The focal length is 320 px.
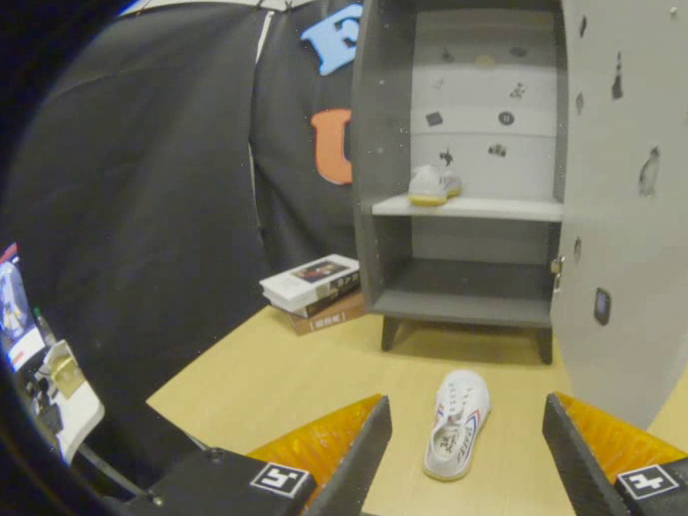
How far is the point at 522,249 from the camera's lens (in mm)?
696

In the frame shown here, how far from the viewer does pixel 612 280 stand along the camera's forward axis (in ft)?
0.769

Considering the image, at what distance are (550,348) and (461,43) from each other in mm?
870

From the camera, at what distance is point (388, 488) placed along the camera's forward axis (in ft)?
1.050

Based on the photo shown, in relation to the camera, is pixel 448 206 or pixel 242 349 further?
pixel 242 349

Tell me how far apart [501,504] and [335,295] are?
659mm

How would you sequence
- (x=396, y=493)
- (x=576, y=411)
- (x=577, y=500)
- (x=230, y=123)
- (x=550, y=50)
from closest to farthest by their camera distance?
(x=577, y=500) → (x=576, y=411) → (x=396, y=493) → (x=550, y=50) → (x=230, y=123)

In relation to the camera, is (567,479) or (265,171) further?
(265,171)

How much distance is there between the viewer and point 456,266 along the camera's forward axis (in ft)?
2.424

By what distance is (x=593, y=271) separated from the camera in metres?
0.286

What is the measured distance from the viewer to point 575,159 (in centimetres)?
34.1

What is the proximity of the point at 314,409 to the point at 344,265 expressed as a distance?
487 millimetres

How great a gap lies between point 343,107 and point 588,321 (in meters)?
1.047

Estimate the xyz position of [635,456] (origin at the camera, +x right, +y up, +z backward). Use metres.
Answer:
(0.084, -0.077, -0.050)

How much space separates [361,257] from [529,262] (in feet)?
1.425

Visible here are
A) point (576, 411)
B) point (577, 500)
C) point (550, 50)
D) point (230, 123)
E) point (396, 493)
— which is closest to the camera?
point (577, 500)

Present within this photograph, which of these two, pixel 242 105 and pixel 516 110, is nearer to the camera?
pixel 516 110

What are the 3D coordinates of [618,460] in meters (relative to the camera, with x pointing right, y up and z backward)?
(0.079, -0.077, -0.053)

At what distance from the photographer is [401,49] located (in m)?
0.591

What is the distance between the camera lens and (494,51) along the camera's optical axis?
56.4 cm

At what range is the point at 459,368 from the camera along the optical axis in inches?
22.19

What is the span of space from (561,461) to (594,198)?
33.8 cm

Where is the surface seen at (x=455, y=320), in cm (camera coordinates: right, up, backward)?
(19.4, -12.7, -53.4)
